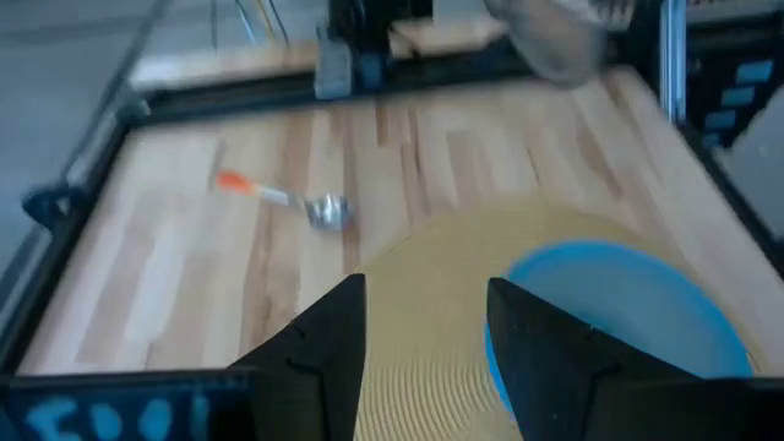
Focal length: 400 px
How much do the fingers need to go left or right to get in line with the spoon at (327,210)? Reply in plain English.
About 8.6 centimeters left, I think.
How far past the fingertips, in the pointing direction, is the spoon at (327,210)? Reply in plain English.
Around 31.7 centimeters to go.
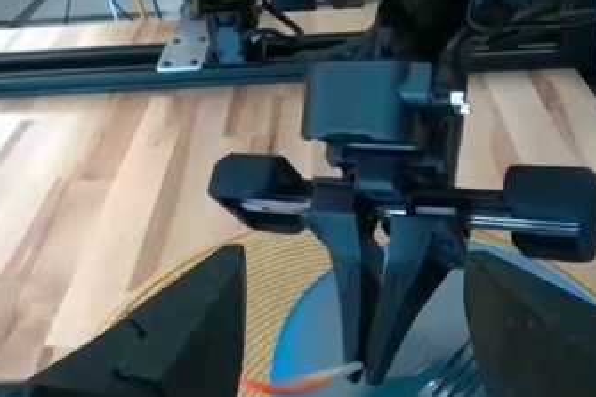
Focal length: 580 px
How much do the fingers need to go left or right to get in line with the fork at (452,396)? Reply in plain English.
About 6.7 centimeters right, I think.
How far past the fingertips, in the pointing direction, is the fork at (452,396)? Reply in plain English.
Around 15.5 centimeters to go.
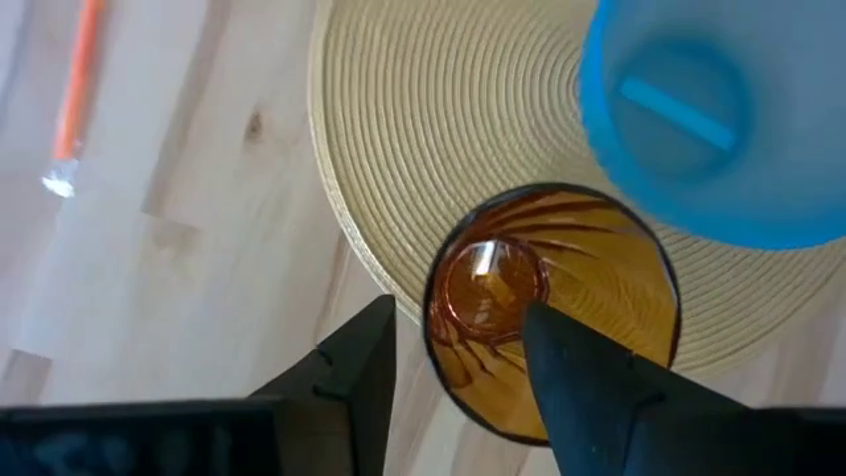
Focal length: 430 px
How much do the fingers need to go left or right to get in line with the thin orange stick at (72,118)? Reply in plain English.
About 21.7 centimeters left, I think.
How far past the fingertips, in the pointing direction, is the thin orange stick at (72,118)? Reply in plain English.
Around 15.8 centimeters to go.
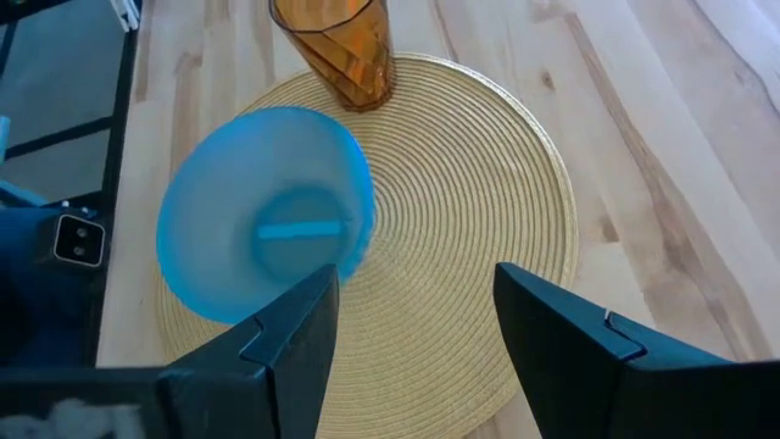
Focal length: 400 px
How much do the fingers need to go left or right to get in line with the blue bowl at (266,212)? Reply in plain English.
About 12.1 centimeters left, I think.
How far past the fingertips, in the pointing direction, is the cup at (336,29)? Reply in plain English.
Around 20.8 centimeters to go.
